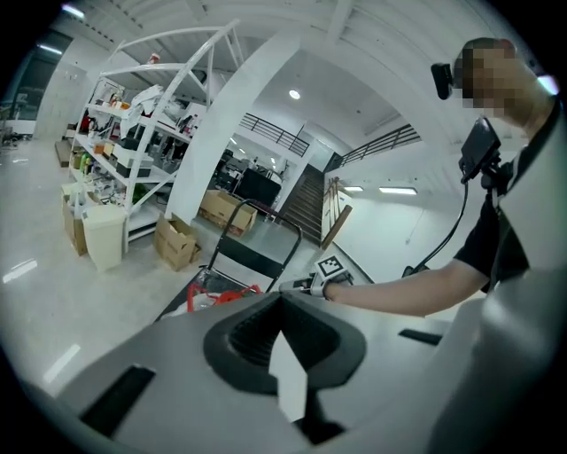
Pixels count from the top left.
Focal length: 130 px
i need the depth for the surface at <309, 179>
Maybe 5.527 m.
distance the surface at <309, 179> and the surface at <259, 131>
Roughly 3.760 m in a straight line.
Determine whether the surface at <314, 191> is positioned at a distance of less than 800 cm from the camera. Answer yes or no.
yes
